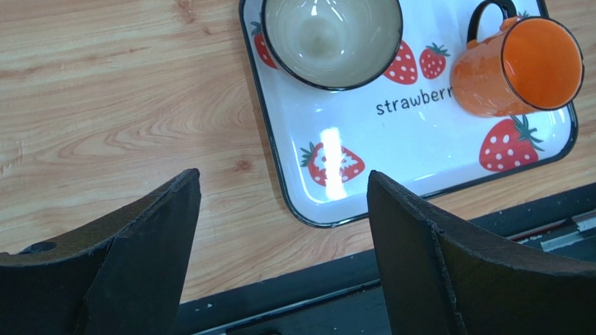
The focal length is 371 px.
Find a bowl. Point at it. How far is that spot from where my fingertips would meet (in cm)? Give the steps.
Where the fingertips would meet: at (284, 180), depth ≈ 14.9 cm
Bowl: at (333, 18), depth ≈ 38.2 cm
Forward = object depth − fingertip depth = 38.2 − 14.9 = 23.3 cm
Right of the fingertips ≈ 5.0 cm
Down from the fingertips ≈ -13.7 cm
Distance = √(forward² + right² + down²) = √(23.3² + 5.0² + (-13.7)²) = 27.5 cm
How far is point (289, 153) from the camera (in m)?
0.377
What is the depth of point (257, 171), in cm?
37.6
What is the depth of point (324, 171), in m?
0.383
